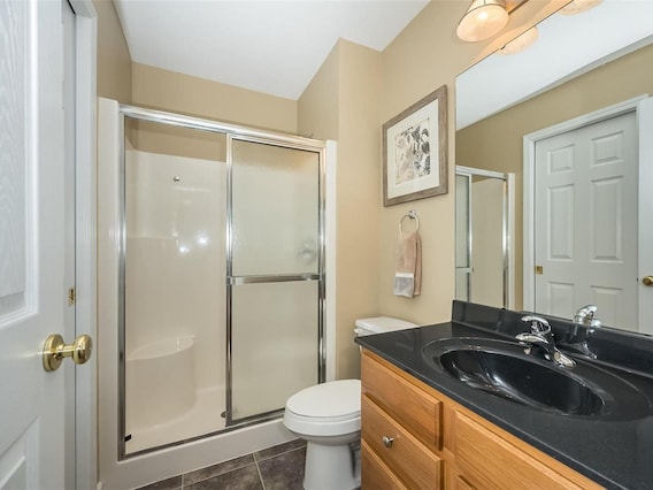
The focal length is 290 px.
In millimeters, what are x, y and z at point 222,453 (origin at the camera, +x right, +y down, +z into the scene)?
(-585, 1185, 1706)

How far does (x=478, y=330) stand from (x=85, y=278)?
1.72 meters

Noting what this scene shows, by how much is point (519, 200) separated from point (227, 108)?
7.61 ft

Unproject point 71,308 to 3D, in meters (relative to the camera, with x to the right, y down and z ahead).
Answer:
(-1.05, 0.27, 1.28)

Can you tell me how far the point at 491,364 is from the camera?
3.35 ft

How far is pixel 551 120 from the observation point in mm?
1045

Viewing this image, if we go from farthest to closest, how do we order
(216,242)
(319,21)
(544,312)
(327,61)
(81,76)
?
(216,242), (327,61), (319,21), (81,76), (544,312)

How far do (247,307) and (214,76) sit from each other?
6.09ft

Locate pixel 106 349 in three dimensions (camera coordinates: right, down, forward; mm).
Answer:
(-1054, 501, 1475)

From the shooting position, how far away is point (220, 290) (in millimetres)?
2468

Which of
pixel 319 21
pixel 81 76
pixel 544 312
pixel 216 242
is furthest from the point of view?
pixel 216 242

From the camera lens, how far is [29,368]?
514mm

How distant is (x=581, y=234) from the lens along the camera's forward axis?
959mm

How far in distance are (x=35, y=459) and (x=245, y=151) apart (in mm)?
1676

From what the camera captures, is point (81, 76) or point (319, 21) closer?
point (81, 76)

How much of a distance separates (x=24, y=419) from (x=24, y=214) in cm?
33

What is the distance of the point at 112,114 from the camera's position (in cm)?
148

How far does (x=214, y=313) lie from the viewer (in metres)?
2.45

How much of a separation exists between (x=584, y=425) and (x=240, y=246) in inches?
68.8

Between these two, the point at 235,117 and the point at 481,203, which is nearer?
the point at 481,203

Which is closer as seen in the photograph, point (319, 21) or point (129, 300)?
point (319, 21)

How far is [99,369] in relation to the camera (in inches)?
57.6

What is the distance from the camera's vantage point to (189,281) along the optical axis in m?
2.41
